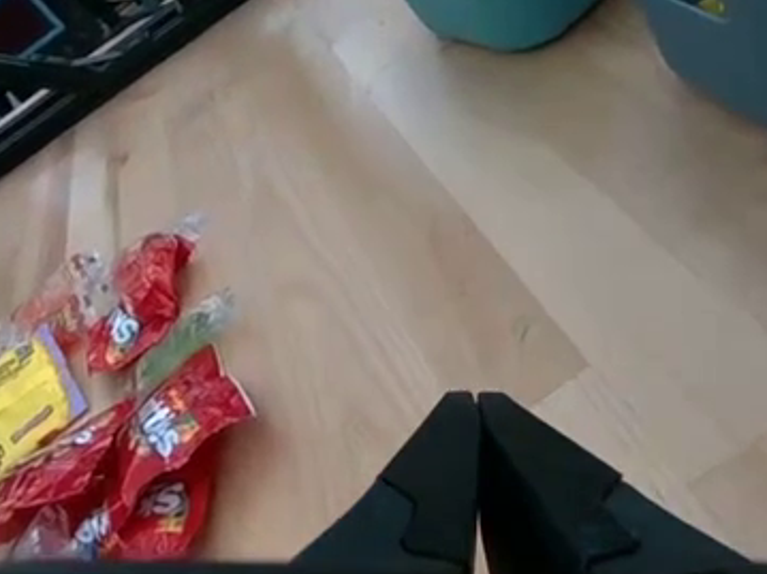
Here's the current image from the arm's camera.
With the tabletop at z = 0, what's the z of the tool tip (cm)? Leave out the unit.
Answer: 10.6
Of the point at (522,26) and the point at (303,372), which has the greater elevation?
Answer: point at (522,26)
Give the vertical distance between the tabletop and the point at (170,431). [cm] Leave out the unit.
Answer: 2.0
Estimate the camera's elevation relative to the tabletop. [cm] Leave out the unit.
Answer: 19.4
